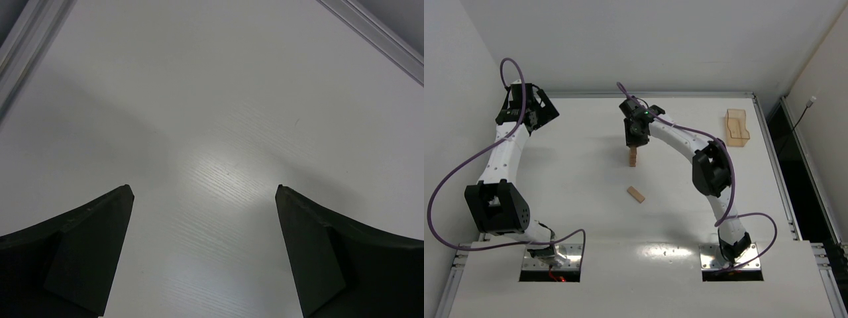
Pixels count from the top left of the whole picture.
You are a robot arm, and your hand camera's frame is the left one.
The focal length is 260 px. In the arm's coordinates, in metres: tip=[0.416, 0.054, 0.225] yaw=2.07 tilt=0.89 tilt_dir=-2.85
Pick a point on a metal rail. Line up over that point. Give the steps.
Metal rail: pixel (371, 30)
Where the gripper would land: (170, 172)
Offset right in the image ≈ 0.322 m
Offset up in the image ≈ 0.224 m
Image right, in the arm's axes = (cos(yaw), sin(yaw)) = (cos(2.07), sin(2.07)) = (-0.479, 0.878)
Image up, in the arm's axes = (-sin(yaw), cos(yaw)) = (-0.878, -0.479)
Move = offset right · image right + offset up · image up = 0.322 · (-0.479, 0.878) + 0.224 · (-0.878, -0.479) = (-0.351, 0.175) m
New position = tip + move = (0.416, 0.054) + (-0.351, 0.175) = (0.065, 0.229) m
Distance to move = √((-0.351)² + 0.175²) = 0.392 m
Lined up before the move (within 0.02 m)? 0.392 ≥ 0.02, so no
